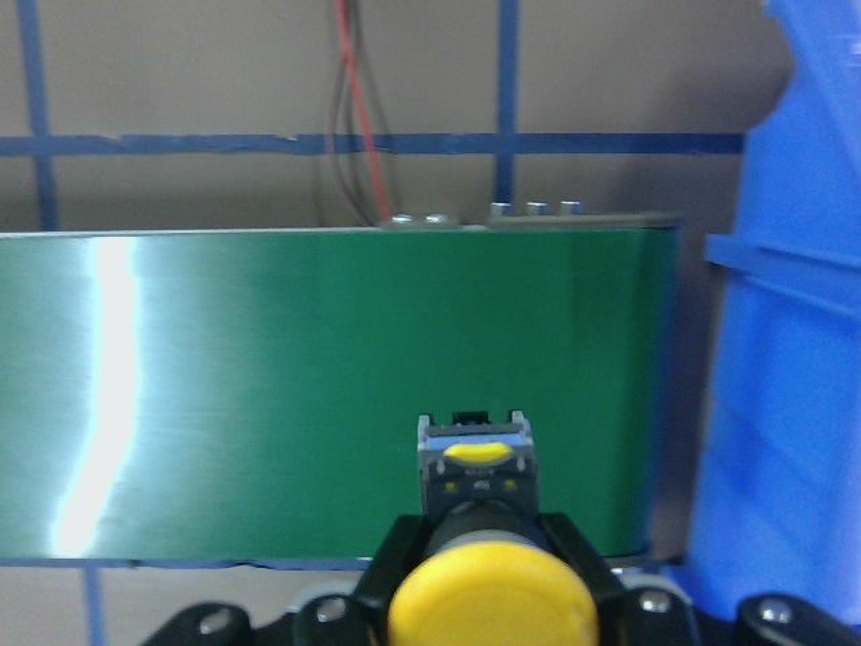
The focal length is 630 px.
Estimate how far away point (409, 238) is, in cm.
25.5
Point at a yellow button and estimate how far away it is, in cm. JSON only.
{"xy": [474, 454], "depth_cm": 15.4}
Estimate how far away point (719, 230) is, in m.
0.320
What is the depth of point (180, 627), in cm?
10.6
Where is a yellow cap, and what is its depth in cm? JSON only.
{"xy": [494, 592], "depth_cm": 10.8}
